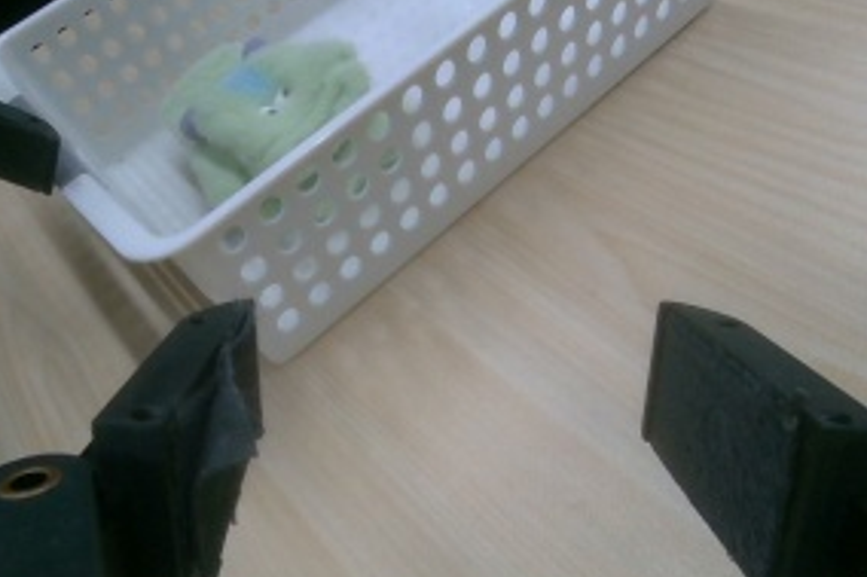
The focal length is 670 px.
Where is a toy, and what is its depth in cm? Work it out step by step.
Pixel: (261, 93)
Edges: (189, 147), (330, 40)
Apparent size = √((330 − 189)² + (147 − 40)²) = 177 px
Real size ≈ 8.1 cm
Distance = focal length × real size ÷ apparent size = 670 × 8.1 ÷ 177 = 30.7 cm
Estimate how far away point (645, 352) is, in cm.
22.0
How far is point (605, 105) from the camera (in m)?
0.291
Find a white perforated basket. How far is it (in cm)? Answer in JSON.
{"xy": [499, 22], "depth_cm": 22.3}
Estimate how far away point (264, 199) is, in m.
0.202
